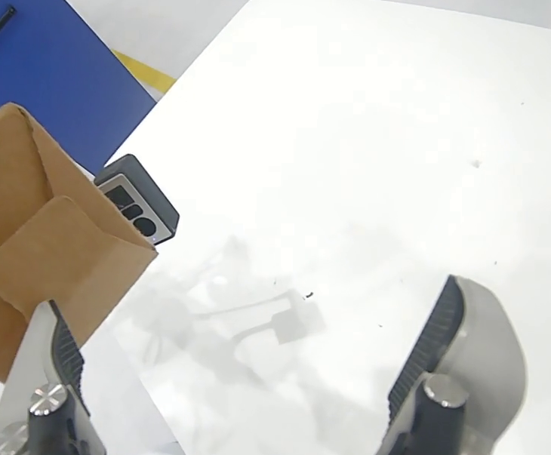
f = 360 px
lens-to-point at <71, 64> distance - 124 cm.
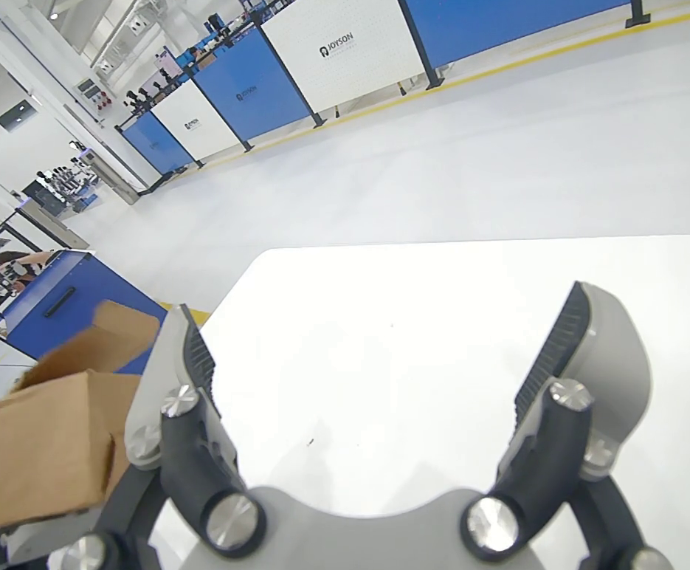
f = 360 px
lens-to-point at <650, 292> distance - 39 cm.
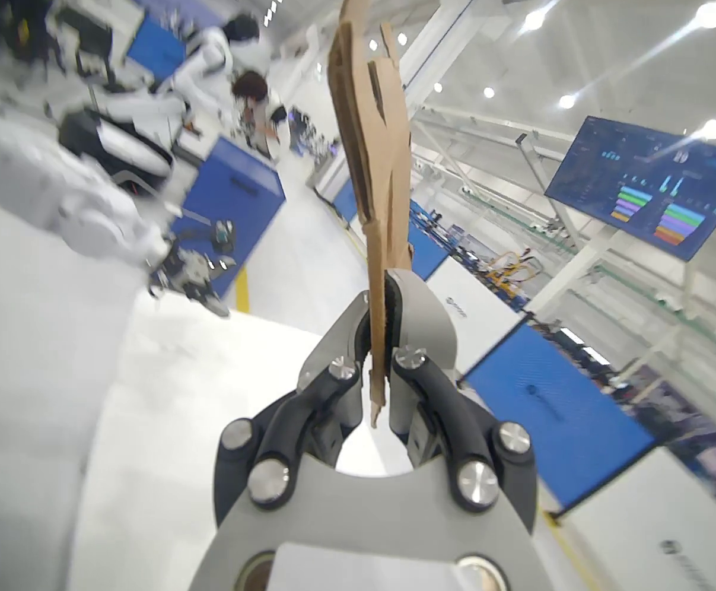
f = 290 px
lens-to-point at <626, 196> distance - 257 cm.
